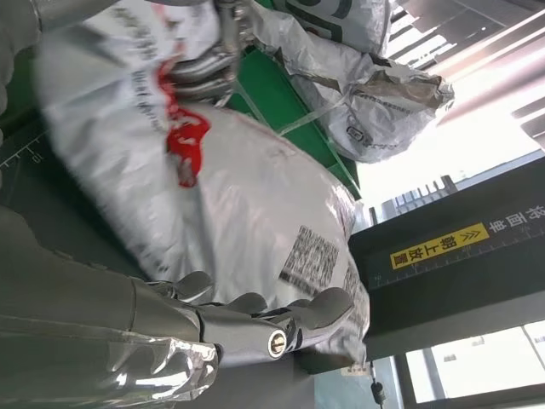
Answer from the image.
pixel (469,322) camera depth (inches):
12.1
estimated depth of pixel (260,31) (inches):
17.5
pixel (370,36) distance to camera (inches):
18.7
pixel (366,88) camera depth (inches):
17.9
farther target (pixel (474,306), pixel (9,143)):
pixel (474,306)
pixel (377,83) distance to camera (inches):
17.8
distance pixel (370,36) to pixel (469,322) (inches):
14.0
